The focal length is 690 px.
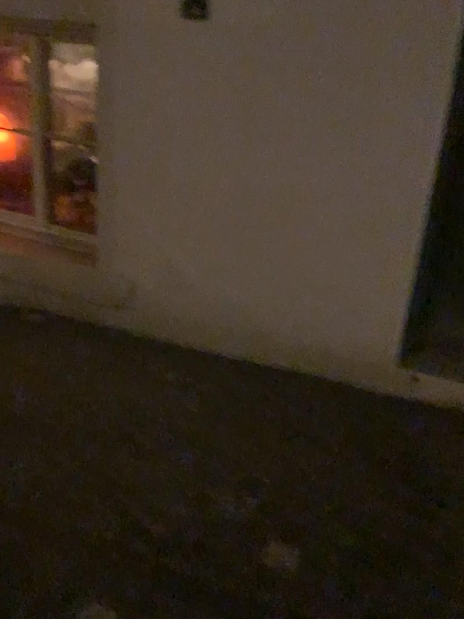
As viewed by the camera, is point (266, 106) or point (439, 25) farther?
point (266, 106)

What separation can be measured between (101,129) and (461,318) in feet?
5.61

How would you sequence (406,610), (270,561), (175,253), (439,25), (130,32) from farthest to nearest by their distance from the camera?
(175,253) → (130,32) → (439,25) → (270,561) → (406,610)

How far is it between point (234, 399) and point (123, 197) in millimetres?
1045

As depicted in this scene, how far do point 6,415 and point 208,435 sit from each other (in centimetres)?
75

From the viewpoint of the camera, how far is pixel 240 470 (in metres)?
2.24

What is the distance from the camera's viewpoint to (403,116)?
2445 mm

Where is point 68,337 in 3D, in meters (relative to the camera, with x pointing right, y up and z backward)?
(-0.75, -0.13, -3.11)

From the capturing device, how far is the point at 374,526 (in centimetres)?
202

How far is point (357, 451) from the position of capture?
7.74 feet

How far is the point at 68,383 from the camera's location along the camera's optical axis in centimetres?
273

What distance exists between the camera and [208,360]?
117 inches

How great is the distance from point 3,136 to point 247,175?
66.3 inches

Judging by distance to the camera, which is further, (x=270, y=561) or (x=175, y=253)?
(x=175, y=253)

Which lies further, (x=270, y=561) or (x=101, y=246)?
(x=101, y=246)

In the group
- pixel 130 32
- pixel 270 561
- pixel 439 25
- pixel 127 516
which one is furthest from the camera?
pixel 130 32

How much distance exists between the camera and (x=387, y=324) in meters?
2.71

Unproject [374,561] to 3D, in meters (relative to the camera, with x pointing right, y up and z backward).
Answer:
(0.39, -0.70, -1.89)

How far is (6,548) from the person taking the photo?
185cm

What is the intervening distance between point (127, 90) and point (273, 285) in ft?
3.32

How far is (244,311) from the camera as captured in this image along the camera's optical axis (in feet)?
9.69

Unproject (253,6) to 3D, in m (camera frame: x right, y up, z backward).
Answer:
(0.08, 1.10, -2.54)

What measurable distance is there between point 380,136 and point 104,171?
1.22 meters
